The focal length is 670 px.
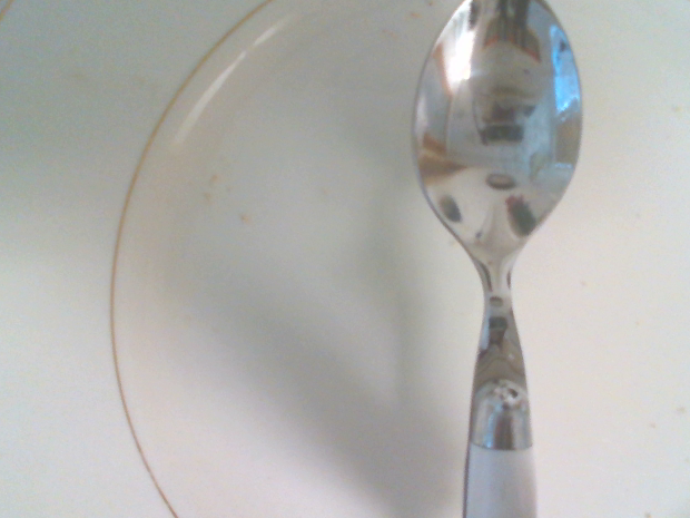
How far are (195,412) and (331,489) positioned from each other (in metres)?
0.039

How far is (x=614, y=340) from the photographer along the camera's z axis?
6.68 inches

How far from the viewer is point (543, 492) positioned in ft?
0.557

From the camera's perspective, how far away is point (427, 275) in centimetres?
16.9

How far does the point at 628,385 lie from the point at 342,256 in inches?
3.08

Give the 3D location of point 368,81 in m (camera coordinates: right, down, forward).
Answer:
(0.006, -0.044, 0.167)

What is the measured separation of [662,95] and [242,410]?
13.1 cm

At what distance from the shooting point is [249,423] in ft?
0.554

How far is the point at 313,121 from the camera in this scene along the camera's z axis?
0.550 feet

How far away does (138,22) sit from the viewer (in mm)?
165

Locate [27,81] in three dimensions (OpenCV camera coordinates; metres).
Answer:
(-0.077, -0.043, 0.164)

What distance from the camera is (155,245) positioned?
0.552 feet

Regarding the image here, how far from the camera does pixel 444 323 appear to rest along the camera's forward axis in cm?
17.0

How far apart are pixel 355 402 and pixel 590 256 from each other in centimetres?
6.9
